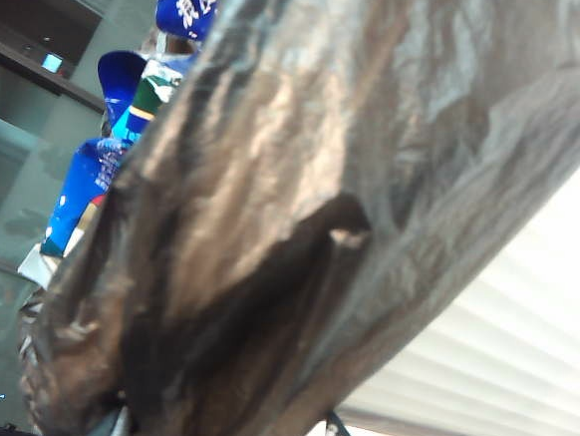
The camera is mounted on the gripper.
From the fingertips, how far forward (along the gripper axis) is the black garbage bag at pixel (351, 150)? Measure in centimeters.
0.7 centimeters

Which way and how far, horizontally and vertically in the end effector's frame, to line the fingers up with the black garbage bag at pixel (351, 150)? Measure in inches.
right by 0.9 inches and up by 2.2 inches

